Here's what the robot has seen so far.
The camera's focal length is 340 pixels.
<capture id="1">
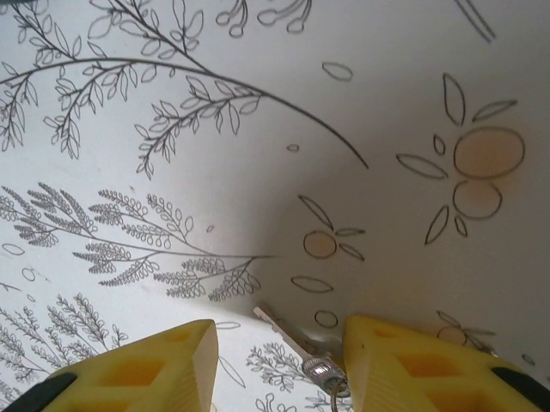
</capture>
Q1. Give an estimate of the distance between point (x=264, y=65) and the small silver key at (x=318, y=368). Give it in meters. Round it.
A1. 0.09 meters

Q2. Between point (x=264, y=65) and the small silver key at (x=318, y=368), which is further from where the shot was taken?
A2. The small silver key at (x=318, y=368)

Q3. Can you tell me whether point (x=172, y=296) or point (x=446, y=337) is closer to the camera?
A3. Point (x=446, y=337)

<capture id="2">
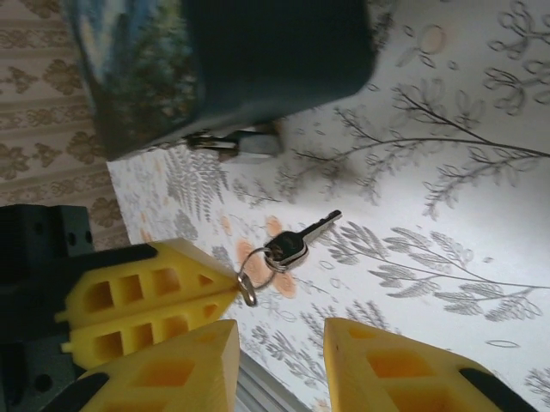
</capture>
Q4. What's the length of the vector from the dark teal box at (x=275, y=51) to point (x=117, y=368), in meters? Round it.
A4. 0.09 meters

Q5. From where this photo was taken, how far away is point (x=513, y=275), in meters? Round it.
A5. 0.11 meters

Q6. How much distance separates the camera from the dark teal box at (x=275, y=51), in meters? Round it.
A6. 0.10 meters

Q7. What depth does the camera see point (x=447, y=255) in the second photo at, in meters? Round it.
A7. 0.13 meters

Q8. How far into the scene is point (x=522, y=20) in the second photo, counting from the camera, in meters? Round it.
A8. 0.09 meters

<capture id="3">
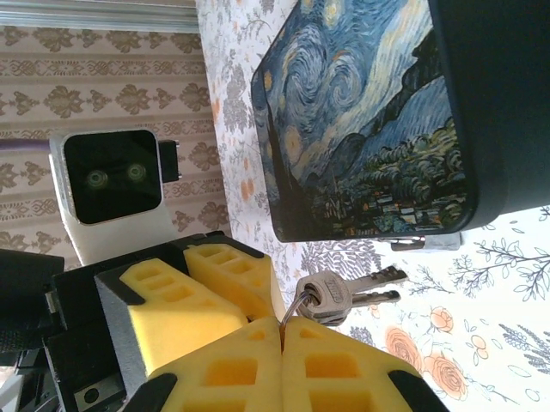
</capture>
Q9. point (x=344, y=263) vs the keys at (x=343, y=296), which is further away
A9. Point (x=344, y=263)

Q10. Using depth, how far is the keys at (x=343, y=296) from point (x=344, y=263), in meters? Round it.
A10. 0.22 meters

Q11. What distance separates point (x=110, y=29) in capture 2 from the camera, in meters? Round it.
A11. 0.14 meters

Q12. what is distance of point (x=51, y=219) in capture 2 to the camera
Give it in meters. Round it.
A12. 0.15 meters

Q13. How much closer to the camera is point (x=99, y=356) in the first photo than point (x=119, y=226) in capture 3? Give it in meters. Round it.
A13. 0.10 meters

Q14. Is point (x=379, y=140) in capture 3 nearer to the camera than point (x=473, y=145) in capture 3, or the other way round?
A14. Point (x=473, y=145) in capture 3

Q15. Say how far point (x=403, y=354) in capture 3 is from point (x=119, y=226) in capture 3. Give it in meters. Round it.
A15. 0.22 meters

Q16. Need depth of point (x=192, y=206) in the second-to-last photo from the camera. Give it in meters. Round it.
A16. 0.34 meters

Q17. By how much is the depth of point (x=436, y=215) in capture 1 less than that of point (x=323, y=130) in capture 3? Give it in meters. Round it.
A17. 0.09 meters

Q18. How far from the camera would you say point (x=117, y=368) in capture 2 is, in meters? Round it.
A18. 0.06 meters

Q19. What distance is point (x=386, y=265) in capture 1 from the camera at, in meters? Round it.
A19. 0.08 meters

